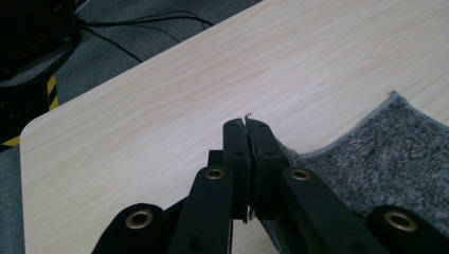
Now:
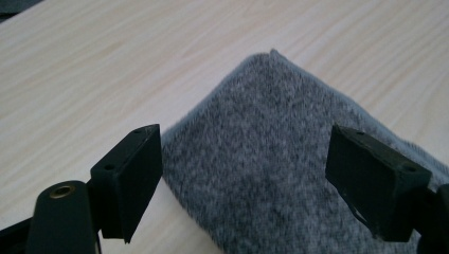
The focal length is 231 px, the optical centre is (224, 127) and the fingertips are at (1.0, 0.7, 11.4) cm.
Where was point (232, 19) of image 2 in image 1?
[357, 59]
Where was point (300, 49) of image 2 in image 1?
[419, 89]
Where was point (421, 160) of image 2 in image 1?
out of view
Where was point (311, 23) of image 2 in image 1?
[430, 68]
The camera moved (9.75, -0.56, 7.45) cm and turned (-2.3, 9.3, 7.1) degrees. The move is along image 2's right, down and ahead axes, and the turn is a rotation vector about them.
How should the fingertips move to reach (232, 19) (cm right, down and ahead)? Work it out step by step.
Match in image 1: (357, 59)
Lens distortion: small
Corrected for the turn = (357, 59) rotated by (2.3, -9.3, -7.1) degrees = (303, 41)
Disparity in x = 303 − 232 = 71 px
Pixels from centre = 303 − 224 = 79 px
Depth = (focal length × move right − pixels from centre × move ahead) ÷ disparity = (231 × 9.75 − 79 × 7.45) ÷ 71 = (2252.25 − 588.55) ÷ 71 = 1663.7 ÷ 71 = 23.4 cm
Right of the camera = (x − centre x) × depth ÷ focal length = (232 − 224) × 23.4 ÷ 231 = 0.8 cm
Down from the camera = (y − centre y) × depth ÷ focal length = (19 − 127) × 23.4 ÷ 231 = -10.9 cm
From the fingertips = (right, down, depth) − fingertips = (0.8, -10.9, 23.4) − (1.0, 0.7, 11.4) = (-0.2, -11.6, 12.0) cm
Would closing now pinch that exact spot? no
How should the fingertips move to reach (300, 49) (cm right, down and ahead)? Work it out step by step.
Match in image 1: (419, 89)
Lens distortion: small
Corrected for the turn = (419, 89) rotated by (2.3, -9.3, -7.1) degrees = (358, 65)
Disparity in x = 358 − 300 = 58 px
Pixels from centre = 358 − 224 = 134 px
Depth = (focal length × move right − pixels from centre × move ahead) ÷ disparity = (231 × 9.75 − 134 × 7.45) ÷ 58 = (2252.25 − 998.3) ÷ 58 = 1253.95 ÷ 58 = 21.6 cm
Right of the camera = (x − centre x) × depth ÷ focal length = (300 − 224) × 21.6 ÷ 231 = 7.1 cm
Down from the camera = (y − centre y) × depth ÷ focal length = (49 − 127) × 21.6 ÷ 231 = -7.3 cm
From the fingertips = (right, down, depth) − fingertips = (7.1, -7.3, 21.6) − (1.0, 0.7, 11.4) = (6.1, -8.0, 10.2) cm
Would closing now pinch that exact spot? no
